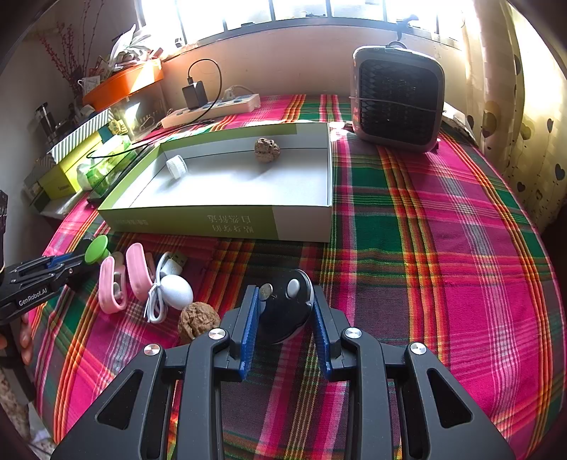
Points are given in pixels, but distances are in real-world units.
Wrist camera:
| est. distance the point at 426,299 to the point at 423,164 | 0.177 metres |
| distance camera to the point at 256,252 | 0.160 metres |
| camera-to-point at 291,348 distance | 0.113 metres |
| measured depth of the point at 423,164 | 0.212 metres |
